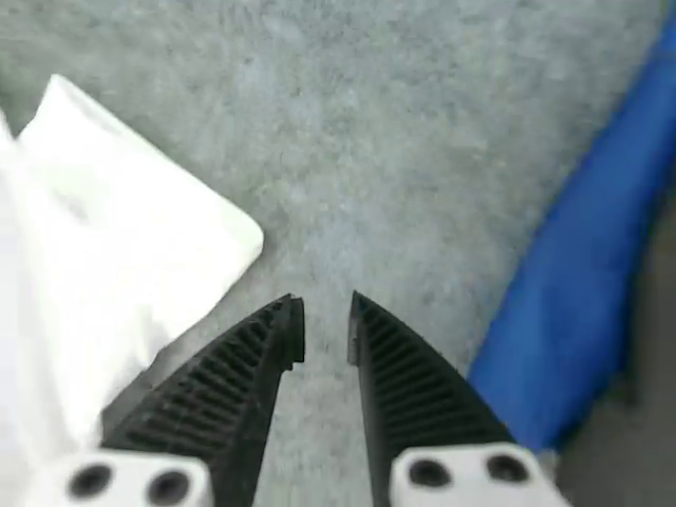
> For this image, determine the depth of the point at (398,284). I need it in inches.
Roughly 6.6 inches.
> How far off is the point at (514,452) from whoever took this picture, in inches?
Roughly 3.1 inches.
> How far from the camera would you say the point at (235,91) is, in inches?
Roughly 5.5 inches.
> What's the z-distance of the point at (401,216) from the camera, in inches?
Roughly 6.1 inches.
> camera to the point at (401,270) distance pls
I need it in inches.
Roughly 6.5 inches.
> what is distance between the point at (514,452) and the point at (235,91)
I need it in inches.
Roughly 4.6 inches.
